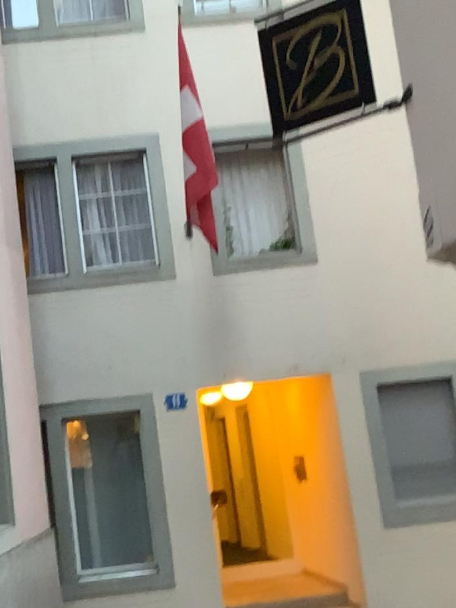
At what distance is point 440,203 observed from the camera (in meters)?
3.72

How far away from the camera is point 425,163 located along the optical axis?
3.75 metres

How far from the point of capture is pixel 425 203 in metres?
3.77

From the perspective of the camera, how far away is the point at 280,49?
4653 millimetres
